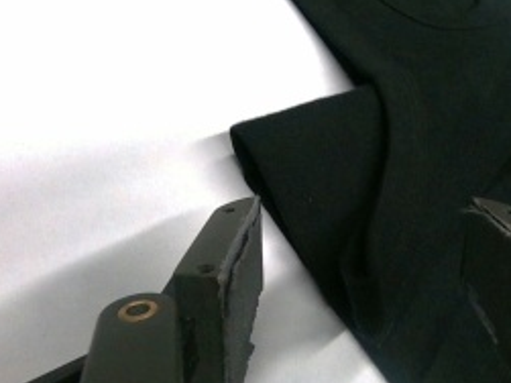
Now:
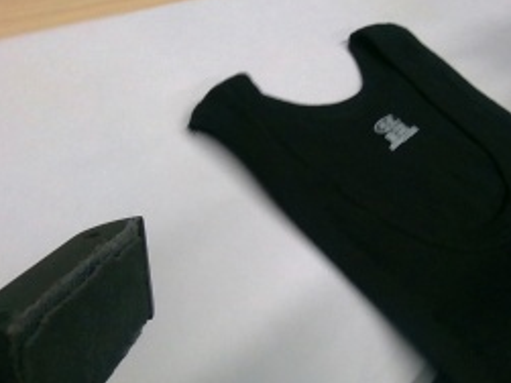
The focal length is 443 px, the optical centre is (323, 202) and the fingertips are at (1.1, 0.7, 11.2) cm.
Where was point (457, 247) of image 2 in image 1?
[414, 18]
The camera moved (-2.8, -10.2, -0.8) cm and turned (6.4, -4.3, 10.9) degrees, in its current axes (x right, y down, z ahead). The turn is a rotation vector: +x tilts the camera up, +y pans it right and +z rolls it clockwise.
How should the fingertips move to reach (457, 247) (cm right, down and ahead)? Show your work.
Same point in image 1: (414, 18)
Lens distortion: small
Without the rotation = (414, 18) rotated by (-6.4, 4.3, -10.9) degrees = (413, 55)
Shift in y = 55 - 247 = -192 px
Pixels from centre = 55 - 202 = -147 px
Depth = (focal length × move down - pixels from centre × move ahead) / shift = (443 × (-10.2) - (-147) × (-0.8)) / (-192) = (-4518.6 - 117.6) / (-192) = -4636.2 / (-192) = 24.1 cm
Right of the camera = (x - centre x) × depth / focal length = (457 - 323) × 24.1 / 443 = 7.3 cm
Down from the camera = (y - centre y) × depth / focal length = (247 - 202) × 24.1 / 443 = 2.4 cm
Offset = (right, down, depth) - fingertips = (7.3, 2.4, 24.1) - (1.1, 0.7, 11.2) = (6.2, 1.7, 12.9) cm
Between the fingers? no
